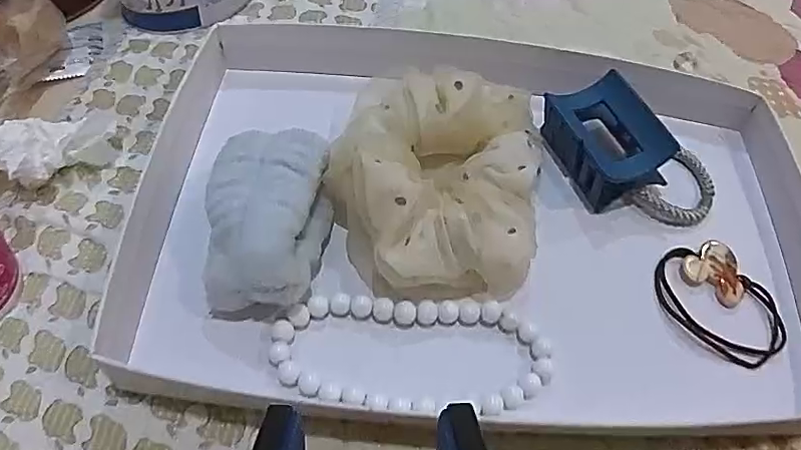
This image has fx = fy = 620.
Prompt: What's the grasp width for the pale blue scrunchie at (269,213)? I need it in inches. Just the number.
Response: 2.1

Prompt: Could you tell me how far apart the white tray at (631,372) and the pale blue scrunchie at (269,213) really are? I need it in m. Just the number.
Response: 0.168

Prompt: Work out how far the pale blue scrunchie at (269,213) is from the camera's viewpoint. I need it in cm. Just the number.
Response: 24.2

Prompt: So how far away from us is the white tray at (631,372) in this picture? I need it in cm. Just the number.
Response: 25.0

